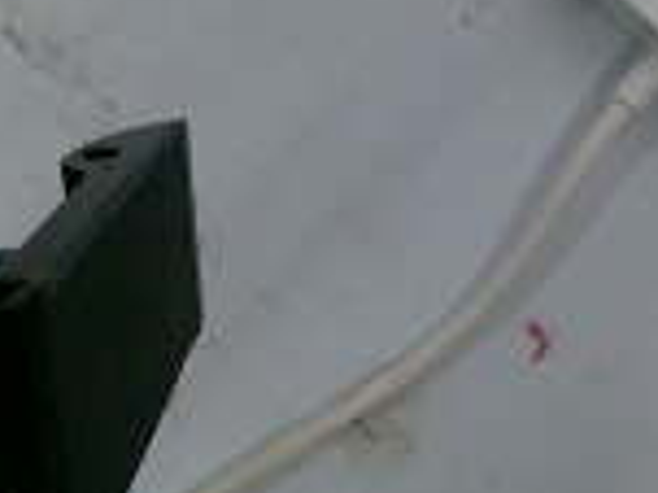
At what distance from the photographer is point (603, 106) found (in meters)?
0.254

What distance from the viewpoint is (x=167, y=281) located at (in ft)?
0.354

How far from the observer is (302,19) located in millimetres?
262

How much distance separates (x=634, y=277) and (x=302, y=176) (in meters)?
0.097

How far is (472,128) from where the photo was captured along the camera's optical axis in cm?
26.0

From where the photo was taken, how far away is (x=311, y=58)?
263 millimetres

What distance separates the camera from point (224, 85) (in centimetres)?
26.7

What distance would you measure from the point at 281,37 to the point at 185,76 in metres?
0.029

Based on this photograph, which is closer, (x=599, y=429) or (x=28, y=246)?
(x=28, y=246)

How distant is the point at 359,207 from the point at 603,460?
10.0cm

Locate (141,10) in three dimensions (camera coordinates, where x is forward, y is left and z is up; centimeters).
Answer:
(26.8, 5.2, 6.7)

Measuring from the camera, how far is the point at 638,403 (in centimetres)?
26.4

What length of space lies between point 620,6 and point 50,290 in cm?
19.4

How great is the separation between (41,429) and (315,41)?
198mm

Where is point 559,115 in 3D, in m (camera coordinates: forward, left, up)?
(0.257, -0.065, 0.037)

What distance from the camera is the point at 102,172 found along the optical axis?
9.9 centimetres

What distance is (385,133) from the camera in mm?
263

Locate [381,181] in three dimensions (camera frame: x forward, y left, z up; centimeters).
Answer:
(26.5, -1.5, 1.9)

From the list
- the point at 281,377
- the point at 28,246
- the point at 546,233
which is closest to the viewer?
the point at 28,246

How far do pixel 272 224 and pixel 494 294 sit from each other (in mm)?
65

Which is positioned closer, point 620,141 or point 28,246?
point 28,246

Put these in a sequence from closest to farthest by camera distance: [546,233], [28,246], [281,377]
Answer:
[28,246], [546,233], [281,377]

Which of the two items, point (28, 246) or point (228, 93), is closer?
point (28, 246)
